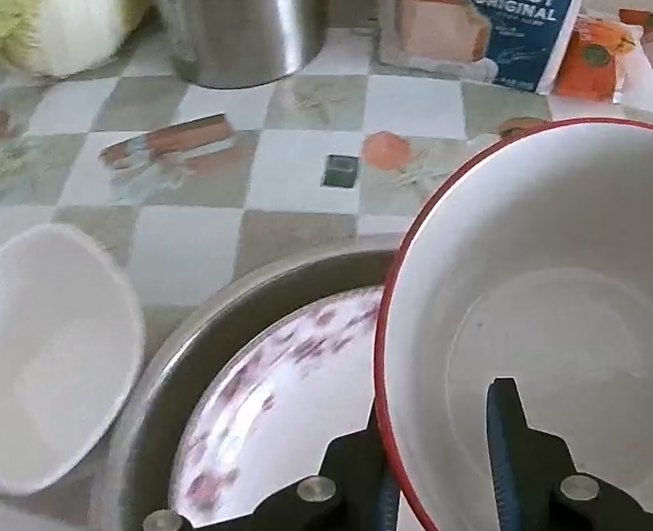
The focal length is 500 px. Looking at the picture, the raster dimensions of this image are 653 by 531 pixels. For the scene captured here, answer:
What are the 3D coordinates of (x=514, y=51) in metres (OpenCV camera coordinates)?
(0.122, -0.148, 0.302)

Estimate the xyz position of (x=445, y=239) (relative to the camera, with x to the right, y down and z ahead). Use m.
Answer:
(0.026, -0.006, 0.110)

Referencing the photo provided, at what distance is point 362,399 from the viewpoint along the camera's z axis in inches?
8.13

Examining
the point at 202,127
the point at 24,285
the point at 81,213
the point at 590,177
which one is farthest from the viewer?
the point at 202,127

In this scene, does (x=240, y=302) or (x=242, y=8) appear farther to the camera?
(x=242, y=8)

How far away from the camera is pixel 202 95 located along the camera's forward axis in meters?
0.341

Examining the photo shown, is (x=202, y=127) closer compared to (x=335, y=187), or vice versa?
(x=335, y=187)

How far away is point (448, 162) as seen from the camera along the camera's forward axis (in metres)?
0.300

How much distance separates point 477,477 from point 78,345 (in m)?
0.217

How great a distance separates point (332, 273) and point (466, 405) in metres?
0.089

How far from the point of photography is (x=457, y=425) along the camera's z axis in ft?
0.445

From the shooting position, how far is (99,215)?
0.291 m

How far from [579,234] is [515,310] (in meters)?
0.030

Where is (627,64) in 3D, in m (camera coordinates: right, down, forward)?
(0.216, -0.154, 0.302)

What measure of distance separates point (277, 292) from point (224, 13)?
200 mm

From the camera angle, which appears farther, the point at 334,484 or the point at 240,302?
the point at 240,302

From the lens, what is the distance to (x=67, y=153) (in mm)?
318

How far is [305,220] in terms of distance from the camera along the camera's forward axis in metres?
0.283

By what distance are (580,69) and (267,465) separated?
32.9 centimetres

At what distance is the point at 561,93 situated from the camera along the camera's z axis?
1.070 ft

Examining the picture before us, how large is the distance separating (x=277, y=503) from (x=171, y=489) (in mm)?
106

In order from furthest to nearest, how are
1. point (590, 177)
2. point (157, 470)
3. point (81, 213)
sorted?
point (81, 213) → point (157, 470) → point (590, 177)

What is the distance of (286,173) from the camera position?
29.9cm
